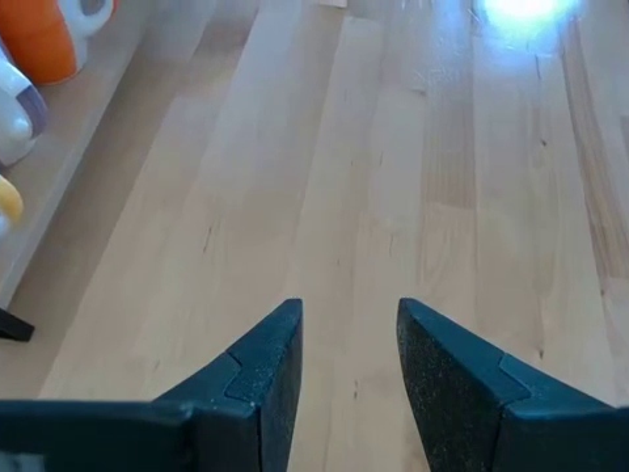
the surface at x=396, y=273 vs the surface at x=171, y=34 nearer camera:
surface at x=396, y=273
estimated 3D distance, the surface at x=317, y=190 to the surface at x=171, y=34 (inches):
9.8
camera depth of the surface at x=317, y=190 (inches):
14.0
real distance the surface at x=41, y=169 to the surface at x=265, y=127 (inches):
7.2
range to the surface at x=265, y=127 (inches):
15.3
